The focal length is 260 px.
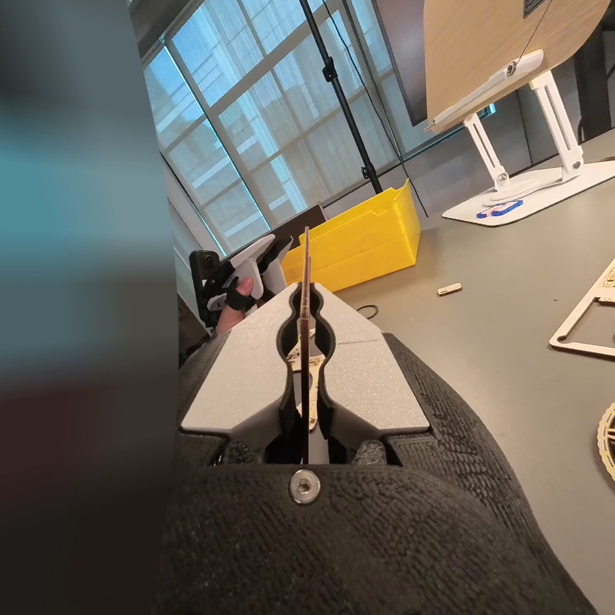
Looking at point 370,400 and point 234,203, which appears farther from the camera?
point 234,203

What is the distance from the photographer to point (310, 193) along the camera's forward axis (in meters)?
2.793

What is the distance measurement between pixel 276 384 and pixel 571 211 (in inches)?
15.89

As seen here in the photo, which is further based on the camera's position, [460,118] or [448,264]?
[460,118]

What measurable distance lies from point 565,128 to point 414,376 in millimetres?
465

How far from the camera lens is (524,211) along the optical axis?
35.0cm

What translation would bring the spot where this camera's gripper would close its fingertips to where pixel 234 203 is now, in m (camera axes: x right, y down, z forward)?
(-0.856, -1.202, 2.864)

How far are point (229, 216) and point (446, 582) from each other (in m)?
3.406

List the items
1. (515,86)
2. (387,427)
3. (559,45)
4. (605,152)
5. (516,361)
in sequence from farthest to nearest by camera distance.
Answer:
(605,152) > (515,86) > (559,45) > (516,361) > (387,427)

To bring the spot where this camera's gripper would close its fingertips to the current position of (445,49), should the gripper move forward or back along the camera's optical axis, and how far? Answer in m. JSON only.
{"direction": "forward", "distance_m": 0.280}

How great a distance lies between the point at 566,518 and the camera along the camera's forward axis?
0.100 m

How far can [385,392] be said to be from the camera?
0.241 ft

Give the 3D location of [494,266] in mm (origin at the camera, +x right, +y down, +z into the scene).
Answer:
(201, -44, 277)

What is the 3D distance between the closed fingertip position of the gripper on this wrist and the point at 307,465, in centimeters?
11.0

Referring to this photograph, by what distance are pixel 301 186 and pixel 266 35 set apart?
4.067 feet

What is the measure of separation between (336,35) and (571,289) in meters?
3.046

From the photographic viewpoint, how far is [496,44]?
331mm

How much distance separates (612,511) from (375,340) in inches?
4.29

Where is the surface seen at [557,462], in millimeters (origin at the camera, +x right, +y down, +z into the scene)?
(112, 69, 115)

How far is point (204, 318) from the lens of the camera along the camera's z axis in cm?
38.6

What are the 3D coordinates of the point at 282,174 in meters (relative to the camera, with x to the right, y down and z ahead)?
(-0.266, -1.424, 2.767)

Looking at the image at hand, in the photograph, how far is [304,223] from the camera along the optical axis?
109.69 inches

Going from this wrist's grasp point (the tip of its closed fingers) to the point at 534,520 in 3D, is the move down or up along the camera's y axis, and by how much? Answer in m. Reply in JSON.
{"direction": "down", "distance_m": 0.054}

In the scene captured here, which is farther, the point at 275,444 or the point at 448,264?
the point at 448,264

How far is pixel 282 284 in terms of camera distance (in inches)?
13.86

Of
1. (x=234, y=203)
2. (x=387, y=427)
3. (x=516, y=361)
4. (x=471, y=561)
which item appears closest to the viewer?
(x=471, y=561)

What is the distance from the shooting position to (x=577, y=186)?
1.086 feet
